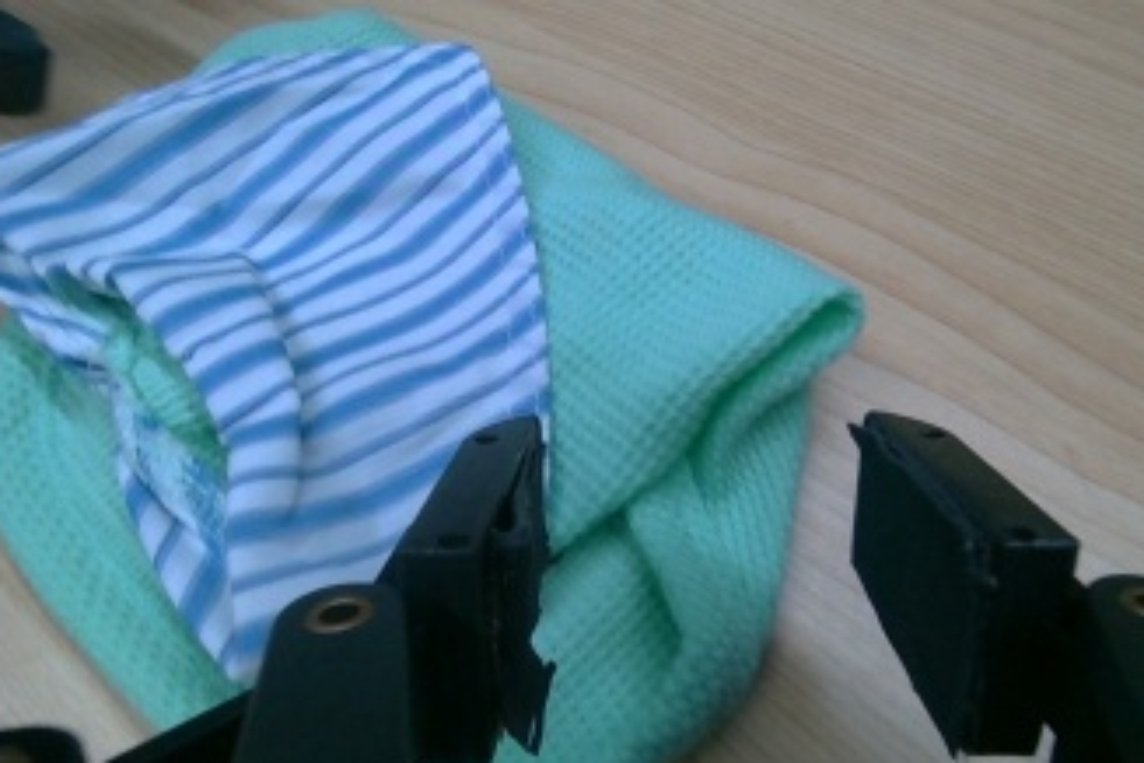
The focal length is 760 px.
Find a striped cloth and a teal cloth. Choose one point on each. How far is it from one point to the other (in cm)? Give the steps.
Striped cloth: at (257, 236), depth ≈ 14.1 cm
Teal cloth: at (697, 323), depth ≈ 13.6 cm
Difference in the image plane ≈ 8.3 cm
Depth difference = 14.1 − 13.6 = 0.5 cm
Distance = √(difference in the image plane² + depth difference²) = √(8.3² + 0.5²) = 8.3 cm
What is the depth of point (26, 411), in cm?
14.5
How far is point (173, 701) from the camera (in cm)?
10.0
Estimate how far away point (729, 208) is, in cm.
17.6
